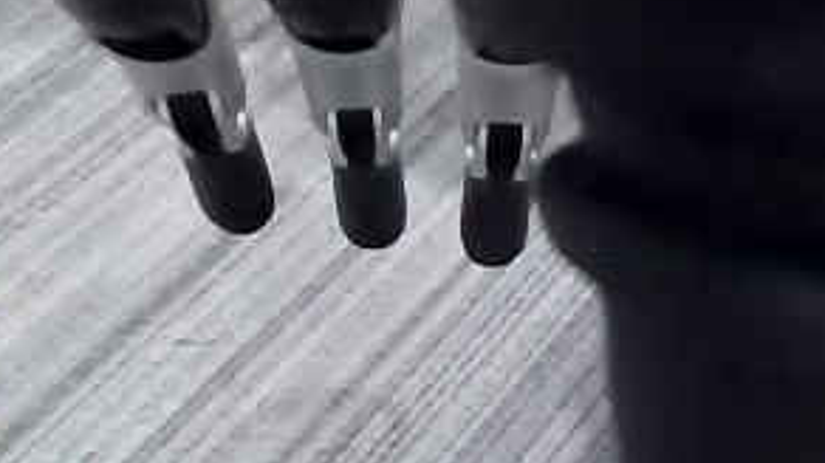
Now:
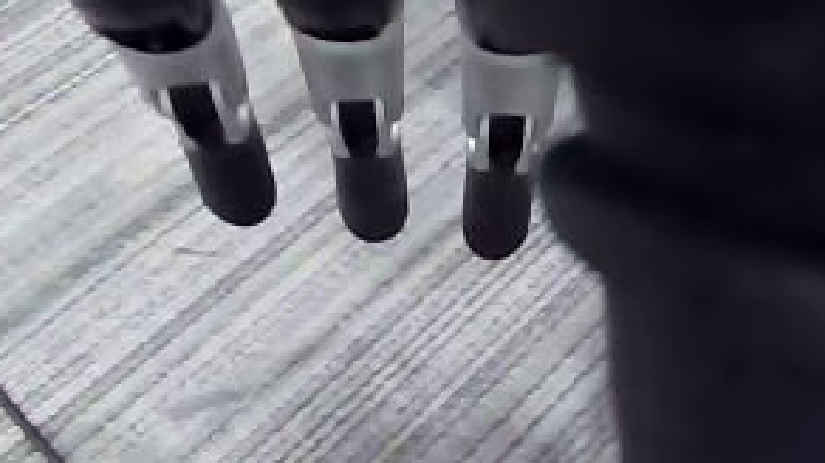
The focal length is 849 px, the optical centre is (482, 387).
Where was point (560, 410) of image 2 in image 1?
[559, 462]
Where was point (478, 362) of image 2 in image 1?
[476, 424]
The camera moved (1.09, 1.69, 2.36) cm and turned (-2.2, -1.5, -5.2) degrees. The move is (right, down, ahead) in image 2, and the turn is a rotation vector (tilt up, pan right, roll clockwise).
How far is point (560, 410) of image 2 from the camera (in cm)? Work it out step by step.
In image 1: (559, 462)
Lens distortion: small
With the camera's turn undone = (559, 462) rotated by (2.2, 1.5, 5.2) degrees = (576, 437)
Parallax in y = 437 - 410 = 27 px
Pixels from centre = 437 - 387 = 50 px
Depth = (focal length * move down - pixels from centre * move ahead) / parallax = (849 * 1.69 - 50 * 2.36) / 27 = (1434.81 - 118) / 27 = 1316.81 / 27 = 48.8 cm
